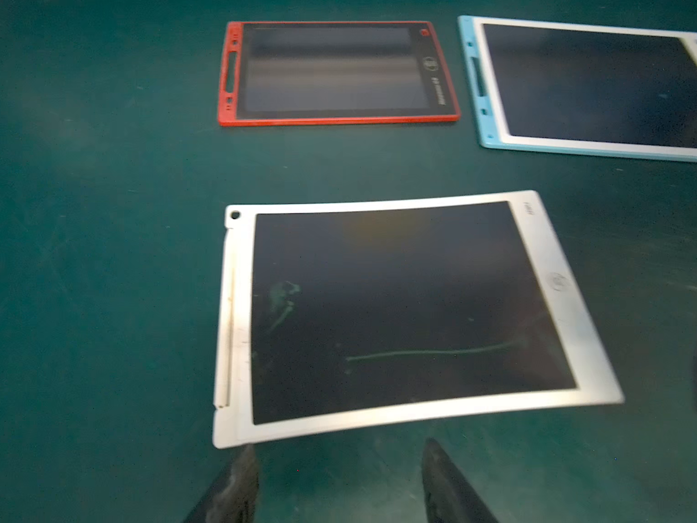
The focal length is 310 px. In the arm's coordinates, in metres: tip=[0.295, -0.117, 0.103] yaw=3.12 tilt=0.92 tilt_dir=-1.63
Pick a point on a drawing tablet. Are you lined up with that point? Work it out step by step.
Drawing tablet: pixel (398, 307)
Going straight down, the gripper lands at: (328, 440)
Offset right in the image ≈ 0.047 m
Offset up in the image ≈ 0.075 m
Image right, in the arm's axes = (cos(yaw), sin(yaw)) = (cos(3.12), sin(3.12)) = (-1.000, 0.022)
Image up, in the arm's axes = (-sin(yaw), cos(yaw)) = (-0.022, -1.000)
Move = offset right × image right + offset up × image up = 0.047 × (-1.000, 0.022) + 0.075 × (-0.022, -1.000) = (-0.049, -0.074) m
Goal = tip + move = (0.295, -0.117) + (-0.049, -0.074) = (0.246, -0.191) m
Distance to move = √((-0.049)² + (-0.074)²) = 0.089 m
Lined up (within 0.02 m)? 0.089 ≥ 0.02, so no
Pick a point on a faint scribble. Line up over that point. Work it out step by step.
Faint scribble: pixel (285, 299)
Going straight down, the gripper lands at: (328, 440)
Offset right in the image ≈ -0.031 m
Offset up in the image ≈ 0.079 m
Image right, in the arm's axes = (cos(yaw), sin(yaw)) = (cos(3.12), sin(3.12)) = (-1.000, 0.022)
Image up, in the arm's axes = (-sin(yaw), cos(yaw)) = (-0.022, -1.000)
Move = offset right × image right + offset up × image up = -0.031 × (-1.000, 0.022) + 0.079 × (-0.022, -1.000) = (0.029, -0.080) m
Goal = tip + move = (0.295, -0.117) + (0.029, -0.080) = (0.324, -0.197) m
Distance to move = √(0.029² + (-0.080)²) = 0.085 m
Already lined up (within 0.02 m)? 0.085 ≥ 0.02, so no
